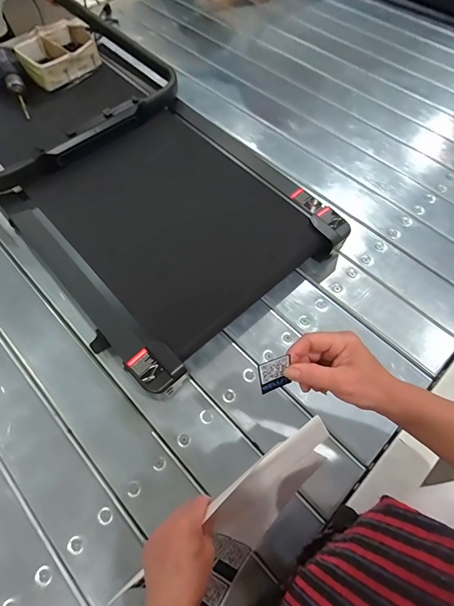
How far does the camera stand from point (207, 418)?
22.28 inches

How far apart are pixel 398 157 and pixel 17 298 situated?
0.967 metres

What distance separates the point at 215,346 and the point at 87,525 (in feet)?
1.074

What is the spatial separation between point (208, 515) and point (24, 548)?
12.54 inches

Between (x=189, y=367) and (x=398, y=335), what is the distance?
15.13 inches

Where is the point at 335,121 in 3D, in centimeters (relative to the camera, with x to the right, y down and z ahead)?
(33.1, -55.3, 104.5)

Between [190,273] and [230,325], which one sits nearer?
[230,325]

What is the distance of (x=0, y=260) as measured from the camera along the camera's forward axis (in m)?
0.728

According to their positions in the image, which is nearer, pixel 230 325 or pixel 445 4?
pixel 230 325

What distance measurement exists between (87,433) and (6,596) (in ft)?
0.711

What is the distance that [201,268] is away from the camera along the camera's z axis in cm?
75.2

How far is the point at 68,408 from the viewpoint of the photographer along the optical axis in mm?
577

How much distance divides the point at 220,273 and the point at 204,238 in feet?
0.268

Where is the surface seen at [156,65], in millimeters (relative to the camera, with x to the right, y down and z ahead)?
(-184, -613, 888)

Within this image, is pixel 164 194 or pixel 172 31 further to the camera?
pixel 172 31

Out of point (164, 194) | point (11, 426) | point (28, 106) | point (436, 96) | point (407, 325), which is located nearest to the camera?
point (11, 426)

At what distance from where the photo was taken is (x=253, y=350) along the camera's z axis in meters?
0.621

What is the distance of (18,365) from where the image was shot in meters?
0.615

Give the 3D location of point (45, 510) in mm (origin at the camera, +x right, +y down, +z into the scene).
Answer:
(-268, 307, 507)

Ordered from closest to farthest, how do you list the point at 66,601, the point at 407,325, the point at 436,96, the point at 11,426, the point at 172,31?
the point at 66,601 < the point at 11,426 < the point at 407,325 < the point at 436,96 < the point at 172,31

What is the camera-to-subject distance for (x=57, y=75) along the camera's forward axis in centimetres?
86.5

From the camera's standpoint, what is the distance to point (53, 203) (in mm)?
734

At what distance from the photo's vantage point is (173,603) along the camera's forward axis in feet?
0.982
